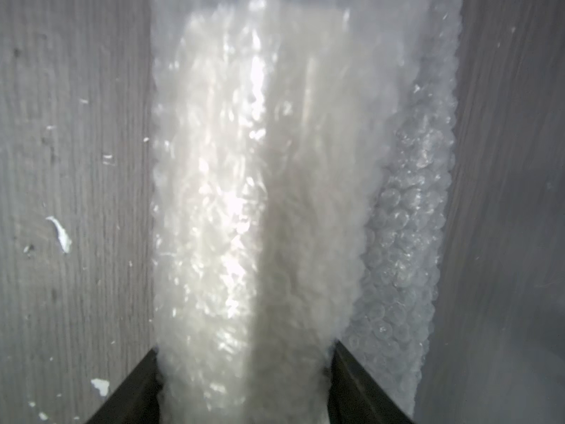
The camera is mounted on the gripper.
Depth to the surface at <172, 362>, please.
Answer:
Looks like 6.8 cm.
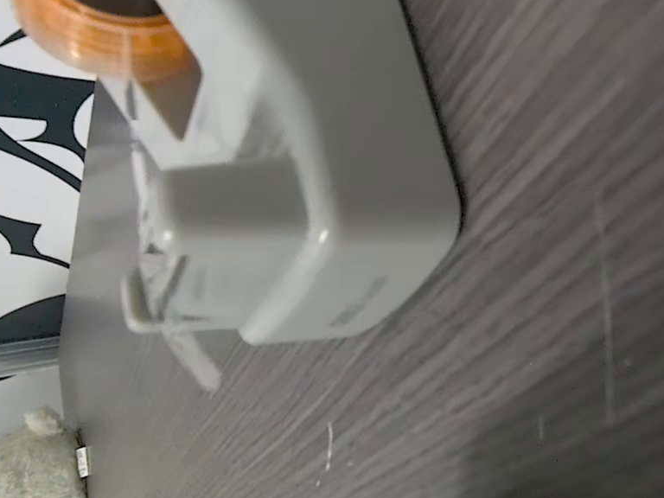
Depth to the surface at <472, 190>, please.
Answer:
Looks like 9.3 cm.
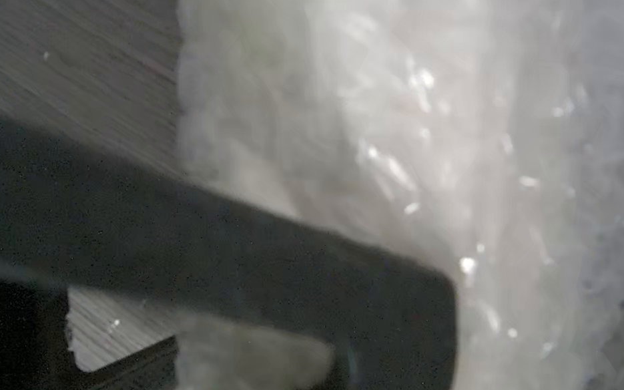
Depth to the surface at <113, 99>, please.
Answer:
Looks like 15.2 cm.
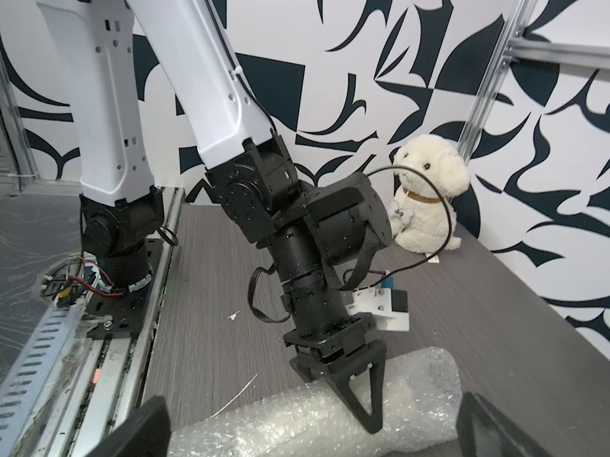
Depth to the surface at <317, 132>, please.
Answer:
Looks like 74.8 cm.
